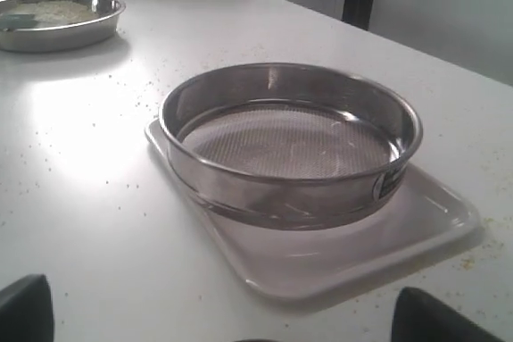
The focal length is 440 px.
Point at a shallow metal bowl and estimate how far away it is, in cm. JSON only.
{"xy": [62, 37], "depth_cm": 63.4}
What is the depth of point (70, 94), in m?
0.531
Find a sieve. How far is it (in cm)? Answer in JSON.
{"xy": [279, 146], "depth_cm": 42.0}
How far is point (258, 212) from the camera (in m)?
0.305
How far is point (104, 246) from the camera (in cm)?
31.8
